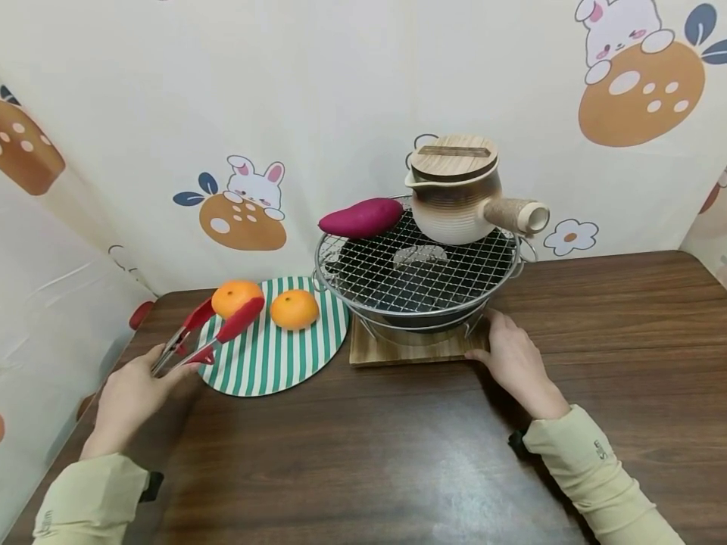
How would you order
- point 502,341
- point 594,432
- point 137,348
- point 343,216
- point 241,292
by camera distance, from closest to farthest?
point 594,432, point 502,341, point 343,216, point 241,292, point 137,348

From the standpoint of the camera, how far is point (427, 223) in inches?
16.99

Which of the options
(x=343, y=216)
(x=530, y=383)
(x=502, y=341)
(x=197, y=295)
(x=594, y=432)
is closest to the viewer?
(x=594, y=432)

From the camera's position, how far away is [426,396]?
0.481 metres

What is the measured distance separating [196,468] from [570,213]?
0.669 metres

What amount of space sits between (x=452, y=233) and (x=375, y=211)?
104 millimetres

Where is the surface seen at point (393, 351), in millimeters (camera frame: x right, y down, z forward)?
(44, 127, 506)

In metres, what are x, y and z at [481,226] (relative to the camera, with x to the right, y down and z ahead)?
(0.138, -0.060, 0.399)

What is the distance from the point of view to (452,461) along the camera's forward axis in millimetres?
413

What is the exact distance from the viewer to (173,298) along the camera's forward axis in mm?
725

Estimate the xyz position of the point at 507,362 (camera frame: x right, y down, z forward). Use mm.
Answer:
(170, 118, 398)

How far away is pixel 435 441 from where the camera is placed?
0.435 m

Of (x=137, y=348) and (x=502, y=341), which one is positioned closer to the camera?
(x=502, y=341)

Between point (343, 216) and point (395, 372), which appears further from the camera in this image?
point (395, 372)

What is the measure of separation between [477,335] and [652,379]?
23.7 cm

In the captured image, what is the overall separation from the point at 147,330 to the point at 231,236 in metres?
0.257

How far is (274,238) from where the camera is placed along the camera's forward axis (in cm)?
58.5

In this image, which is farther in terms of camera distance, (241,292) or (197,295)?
(197,295)

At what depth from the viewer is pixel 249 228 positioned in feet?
1.917

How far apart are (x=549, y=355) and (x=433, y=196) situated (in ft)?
1.016

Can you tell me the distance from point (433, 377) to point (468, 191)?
0.956 feet

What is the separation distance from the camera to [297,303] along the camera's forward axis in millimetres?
574

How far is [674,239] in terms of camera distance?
56.1cm
